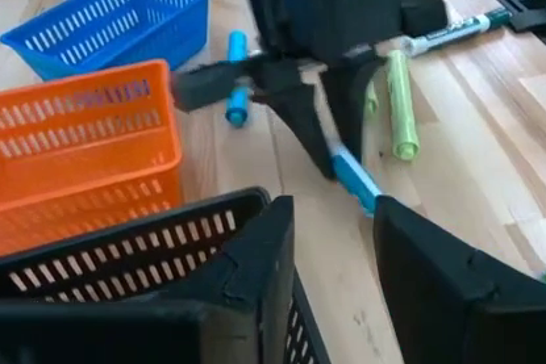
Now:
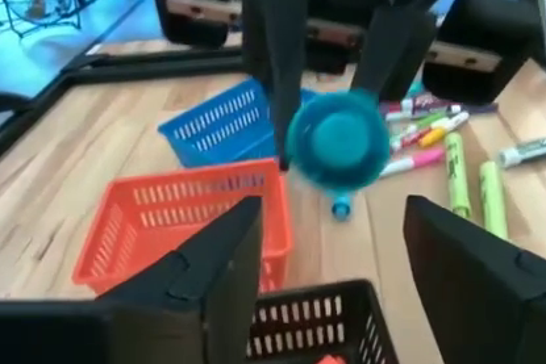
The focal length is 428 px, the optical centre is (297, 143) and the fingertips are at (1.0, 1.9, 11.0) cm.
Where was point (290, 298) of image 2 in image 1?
[173, 221]
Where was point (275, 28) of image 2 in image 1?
out of view
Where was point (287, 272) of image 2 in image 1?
[179, 187]
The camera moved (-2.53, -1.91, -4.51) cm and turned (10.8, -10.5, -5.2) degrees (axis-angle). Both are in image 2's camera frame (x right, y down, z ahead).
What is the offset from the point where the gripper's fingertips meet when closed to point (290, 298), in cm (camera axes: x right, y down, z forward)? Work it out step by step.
Same point in image 1: (173, 221)
Lens distortion: small
With the camera's turn undone = (173, 221) rotated by (-10.8, 10.5, 5.2) degrees = (240, 295)
Shift in x = 240 - 290 = -50 px
Pixels from centre = 240 - 297 = -57 px
Depth = (focal length * move right - pixels from centre * move ahead) / shift = (428 * (-2.53) - (-57) * (-4.51)) / (-50) = (-1082.84 - 257.07) / (-50) = -1339.91 / (-50) = 26.8 cm
Right of the camera = (x - centre x) * depth / focal length = (290 - 297) * 26.8 / 428 = -0.4 cm
Down from the camera = (y - centre y) * depth / focal length = (298 - 143) * 26.8 / 428 = 9.7 cm
Offset = (right, down, depth) - fingertips = (-0.4, 9.7, 26.8) - (1.0, 1.9, 11.0) = (-1.4, 7.8, 15.8) cm
Between the fingers? no
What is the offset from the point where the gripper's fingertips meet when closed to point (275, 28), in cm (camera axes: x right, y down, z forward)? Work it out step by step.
Same point in image 1: out of view, so can't triangulate
Depth ≈ 18.8 cm
Right of the camera = (x - centre x) * depth / focal length = (275 - 297) * 18.8 / 428 = -1.0 cm
Down from the camera = (y - centre y) * depth / focal length = (28 - 143) * 18.8 / 428 = -5.1 cm
Offset = (right, down, depth) - fingertips = (-1.0, -5.1, 18.8) - (1.0, 1.9, 11.0) = (-2.0, -7.0, 7.8) cm
Between the fingers? no
